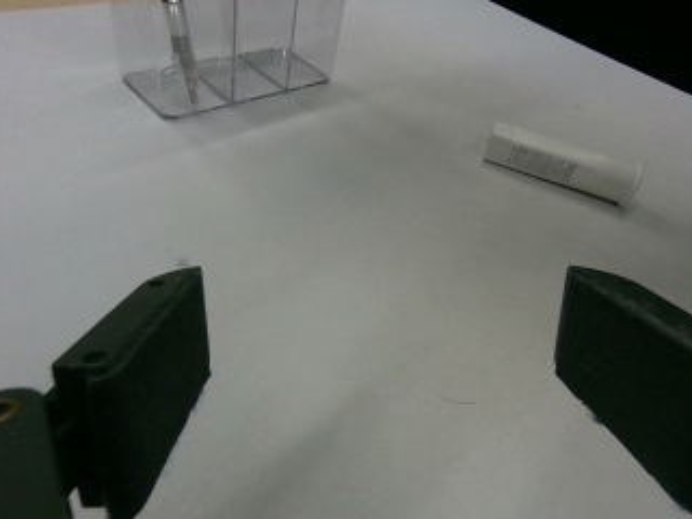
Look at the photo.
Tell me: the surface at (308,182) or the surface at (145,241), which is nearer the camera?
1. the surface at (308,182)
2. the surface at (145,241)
2. the surface at (145,241)
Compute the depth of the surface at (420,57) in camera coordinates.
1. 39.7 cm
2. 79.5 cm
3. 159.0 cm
1. 39.7 cm
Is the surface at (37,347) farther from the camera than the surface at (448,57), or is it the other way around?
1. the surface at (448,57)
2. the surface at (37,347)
1. the surface at (448,57)
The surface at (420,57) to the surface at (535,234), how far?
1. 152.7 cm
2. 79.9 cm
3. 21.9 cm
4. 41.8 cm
3. 21.9 cm
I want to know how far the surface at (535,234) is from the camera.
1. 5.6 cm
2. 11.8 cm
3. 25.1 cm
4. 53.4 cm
3. 25.1 cm
